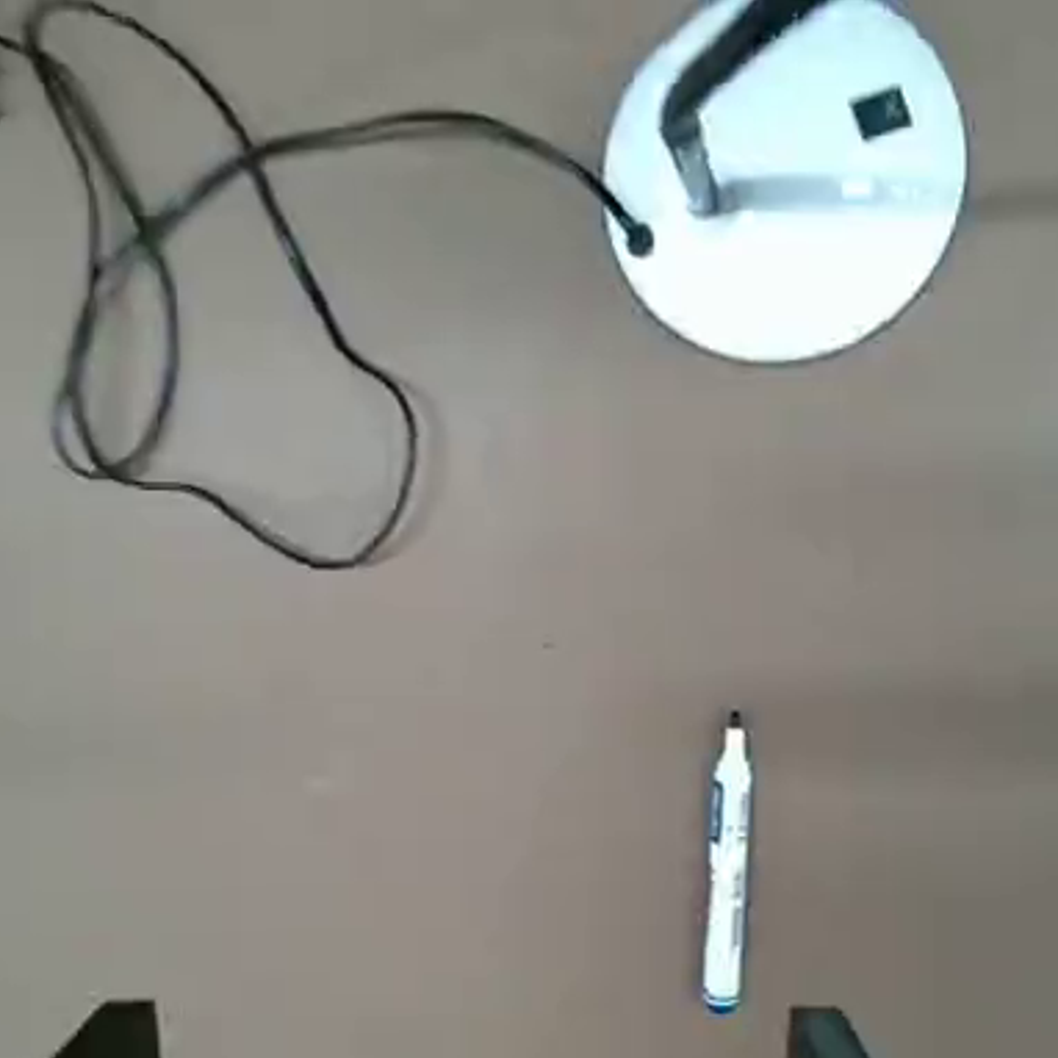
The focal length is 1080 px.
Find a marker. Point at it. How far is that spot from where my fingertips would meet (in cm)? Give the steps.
Where the fingertips would meet: pixel (479, 1023), depth: about 15.6 cm
Marker: pixel (724, 868), depth: about 47.0 cm
Forward = object depth - fingertip depth = 47.0 - 15.6 = 31.4 cm
Right of the fingertips: about 9.0 cm
Down from the fingertips: about 3.4 cm
Straight-line distance = sqrt(forward^2 + right^2 + down^2) = sqrt(31.4^2 + 9.0^2 + 3.4^2) = 32.8 cm
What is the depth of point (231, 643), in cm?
49.0
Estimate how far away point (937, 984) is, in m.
0.475
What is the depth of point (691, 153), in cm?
35.8
